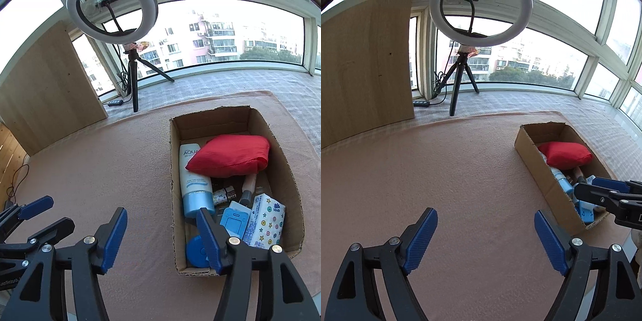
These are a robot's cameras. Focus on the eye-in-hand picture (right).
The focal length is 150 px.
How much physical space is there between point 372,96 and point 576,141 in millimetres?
541

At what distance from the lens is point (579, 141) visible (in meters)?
0.330

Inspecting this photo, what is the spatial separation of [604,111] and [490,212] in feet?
3.454

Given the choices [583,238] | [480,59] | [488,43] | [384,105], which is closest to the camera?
[583,238]

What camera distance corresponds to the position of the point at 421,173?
0.918ft

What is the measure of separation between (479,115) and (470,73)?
14.6 cm

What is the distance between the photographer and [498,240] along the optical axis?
8.47 inches

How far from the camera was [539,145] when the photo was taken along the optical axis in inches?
14.33

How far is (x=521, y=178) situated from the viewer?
29.9 cm

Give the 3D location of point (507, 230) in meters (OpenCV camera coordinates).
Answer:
(0.042, 0.113, 0.228)

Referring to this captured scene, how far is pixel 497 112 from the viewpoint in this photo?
452 mm

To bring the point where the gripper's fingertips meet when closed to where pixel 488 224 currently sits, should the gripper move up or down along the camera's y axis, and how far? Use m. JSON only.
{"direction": "down", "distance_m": 0.061}

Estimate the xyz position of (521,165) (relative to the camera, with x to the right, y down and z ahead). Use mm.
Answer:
(85, 9, 322)

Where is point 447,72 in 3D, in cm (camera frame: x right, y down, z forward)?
(-10.0, -26.2, 39.6)

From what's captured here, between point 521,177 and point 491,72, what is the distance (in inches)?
18.02

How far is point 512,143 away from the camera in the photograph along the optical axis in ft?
1.194

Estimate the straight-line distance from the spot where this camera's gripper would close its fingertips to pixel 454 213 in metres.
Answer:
0.128

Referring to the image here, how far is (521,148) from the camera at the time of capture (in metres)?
0.326

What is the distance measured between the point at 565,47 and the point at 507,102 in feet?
1.550

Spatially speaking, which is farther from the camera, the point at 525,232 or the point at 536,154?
the point at 536,154

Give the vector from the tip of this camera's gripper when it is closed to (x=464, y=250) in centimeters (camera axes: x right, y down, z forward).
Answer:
(-3.0, 9.3, 7.1)

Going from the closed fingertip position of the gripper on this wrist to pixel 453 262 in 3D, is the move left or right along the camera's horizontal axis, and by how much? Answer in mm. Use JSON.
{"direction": "left", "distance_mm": 46}

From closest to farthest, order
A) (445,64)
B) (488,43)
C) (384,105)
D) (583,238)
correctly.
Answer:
(583,238) → (488,43) → (384,105) → (445,64)

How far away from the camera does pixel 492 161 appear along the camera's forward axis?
0.320 meters

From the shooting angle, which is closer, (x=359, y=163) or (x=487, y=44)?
(x=359, y=163)

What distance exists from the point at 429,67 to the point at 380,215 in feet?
1.359
